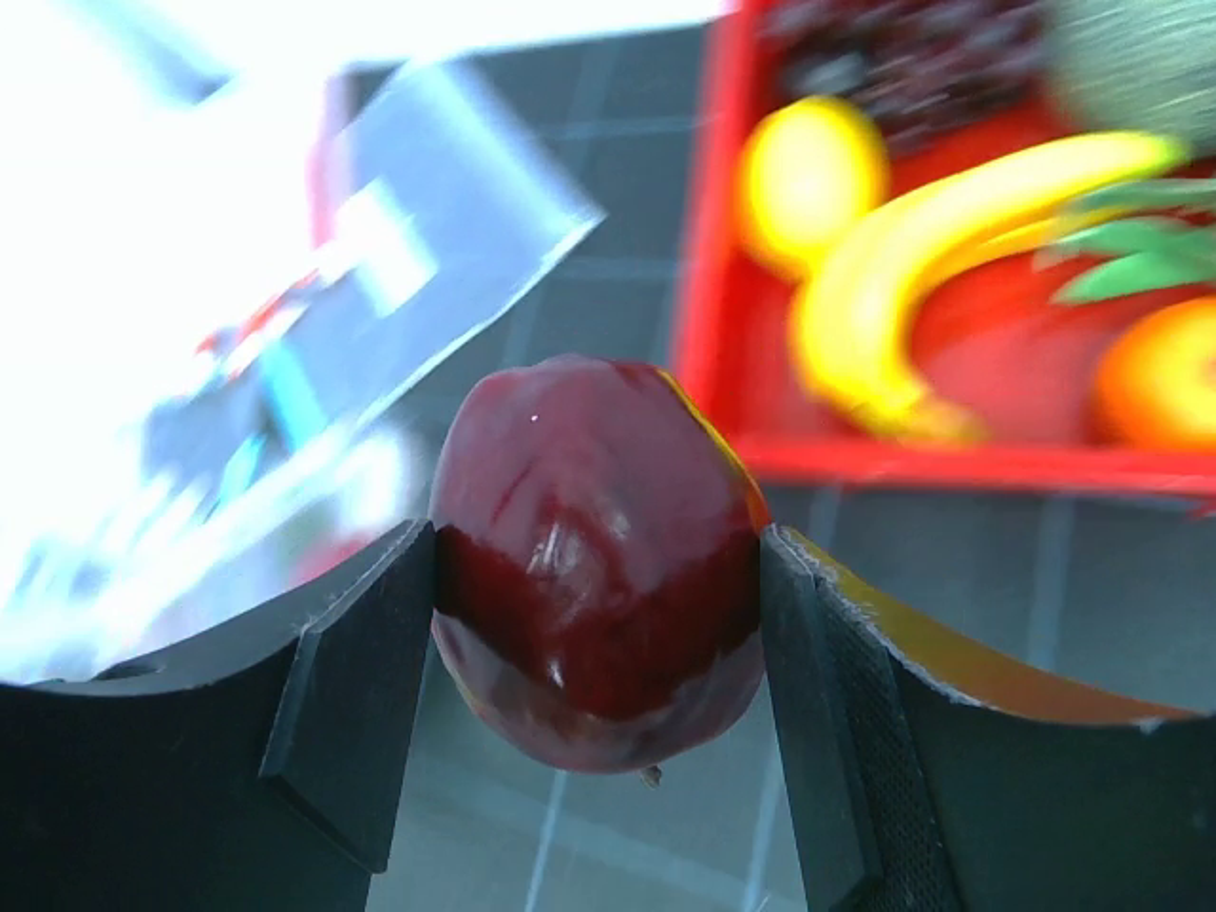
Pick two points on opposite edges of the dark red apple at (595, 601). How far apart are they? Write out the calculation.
Actual span: about 7.7 cm
Endpoints: (589, 771), (605, 359)
Apparent span = sqrt((605 - 589)^2 + (771 - 359)^2) = 412 px
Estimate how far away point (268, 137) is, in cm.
64.0
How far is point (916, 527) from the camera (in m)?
0.363
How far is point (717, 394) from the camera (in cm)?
36.0
